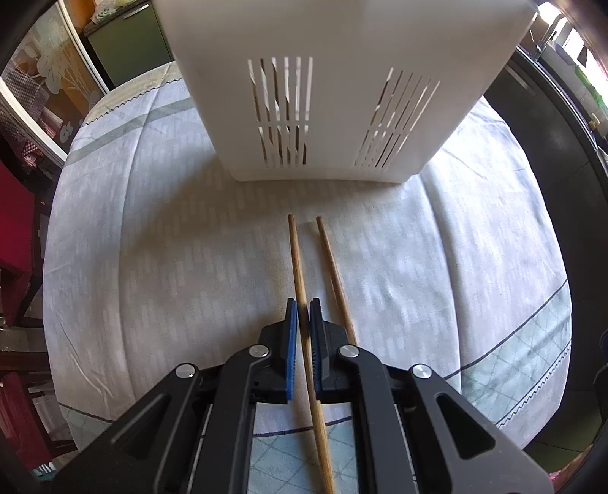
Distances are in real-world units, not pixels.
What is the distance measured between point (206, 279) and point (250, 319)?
37 mm

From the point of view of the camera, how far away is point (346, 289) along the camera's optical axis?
13.8cm

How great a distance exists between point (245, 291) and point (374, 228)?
0.301 feet

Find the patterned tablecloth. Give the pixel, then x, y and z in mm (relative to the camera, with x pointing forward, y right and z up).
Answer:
(152,247), at (142, -106, 1)

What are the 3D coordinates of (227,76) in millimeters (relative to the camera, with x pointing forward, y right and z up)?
(69, -29, 67)

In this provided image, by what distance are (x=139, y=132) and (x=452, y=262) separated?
0.990 feet

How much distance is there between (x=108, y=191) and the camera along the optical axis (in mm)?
153

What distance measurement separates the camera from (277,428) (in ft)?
0.374

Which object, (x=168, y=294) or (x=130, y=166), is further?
(x=130, y=166)

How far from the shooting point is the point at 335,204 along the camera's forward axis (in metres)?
0.153

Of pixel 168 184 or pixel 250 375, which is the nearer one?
pixel 250 375

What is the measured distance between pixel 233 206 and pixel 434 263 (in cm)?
14.4

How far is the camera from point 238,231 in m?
0.146

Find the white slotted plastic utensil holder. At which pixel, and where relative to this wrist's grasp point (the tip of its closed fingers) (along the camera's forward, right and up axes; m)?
(342, 95), offset (-0.049, 0.017, 0.099)

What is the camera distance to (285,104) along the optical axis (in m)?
0.088

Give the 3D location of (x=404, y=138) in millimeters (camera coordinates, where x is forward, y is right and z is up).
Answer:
(106, 55, 59)

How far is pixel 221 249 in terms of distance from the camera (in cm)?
14.3

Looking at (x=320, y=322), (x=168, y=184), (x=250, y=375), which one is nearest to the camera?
(x=250, y=375)

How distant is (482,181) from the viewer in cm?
16.6
